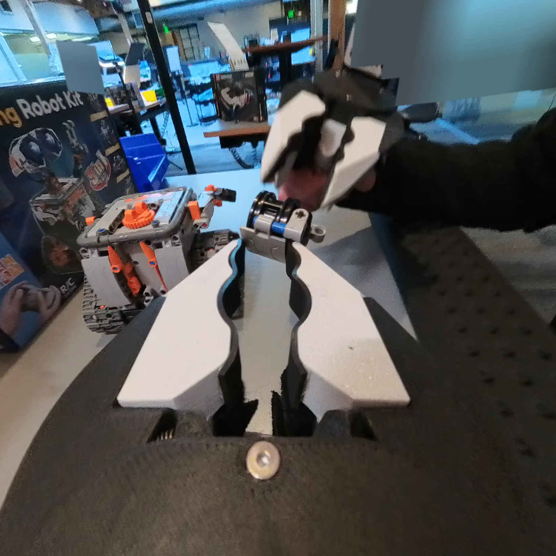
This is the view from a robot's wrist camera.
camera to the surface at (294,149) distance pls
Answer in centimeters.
20.5 cm.
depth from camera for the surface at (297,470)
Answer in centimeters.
4.9 cm.
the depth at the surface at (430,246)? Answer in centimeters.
32.0 cm.
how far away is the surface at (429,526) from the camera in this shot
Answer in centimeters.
4.4 cm.
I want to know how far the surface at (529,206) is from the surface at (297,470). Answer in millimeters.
400 mm.
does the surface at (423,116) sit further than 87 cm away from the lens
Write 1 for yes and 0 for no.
0
